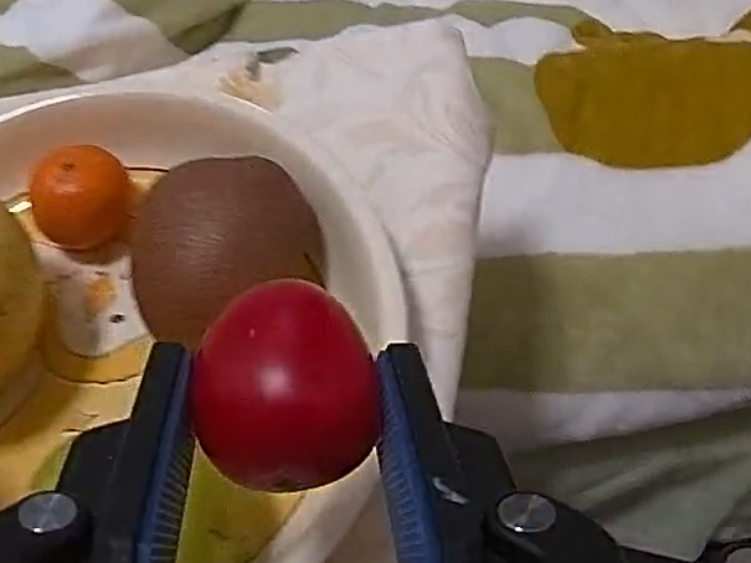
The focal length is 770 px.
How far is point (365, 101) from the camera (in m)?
0.28
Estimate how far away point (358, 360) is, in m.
0.11
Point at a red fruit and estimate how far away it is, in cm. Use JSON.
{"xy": [281, 391], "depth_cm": 10.6}
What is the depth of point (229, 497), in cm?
17.0
